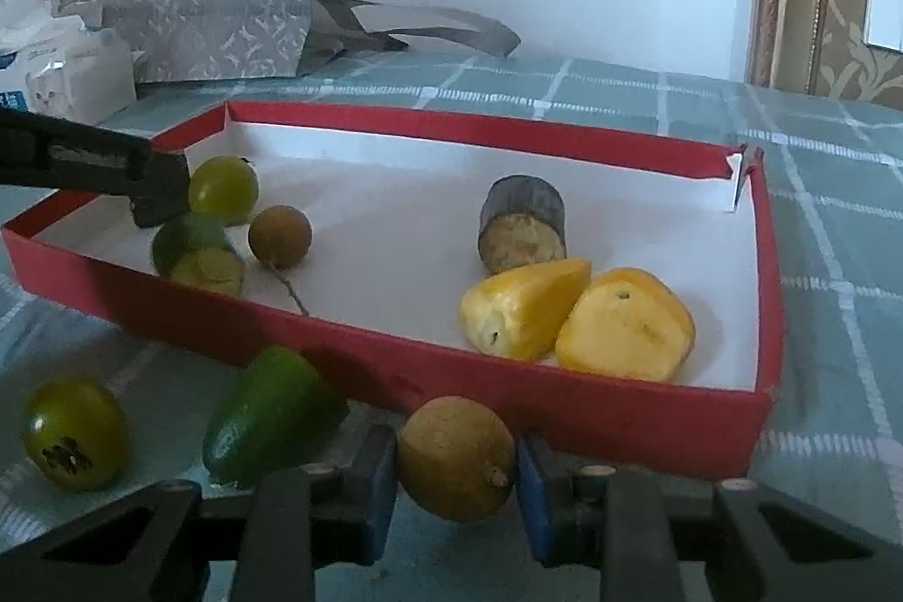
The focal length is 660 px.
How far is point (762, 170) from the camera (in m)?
0.286
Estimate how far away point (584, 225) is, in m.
0.308
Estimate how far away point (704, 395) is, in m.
0.161
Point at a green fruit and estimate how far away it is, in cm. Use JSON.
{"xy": [279, 416], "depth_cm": 16.9}
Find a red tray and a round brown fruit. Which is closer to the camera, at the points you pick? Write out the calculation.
Red tray: at (346, 163), depth ≈ 37.2 cm
Round brown fruit: at (279, 238), depth ≈ 26.5 cm
Compare the depths: 26.5 < 37.2
Closer to the camera: round brown fruit
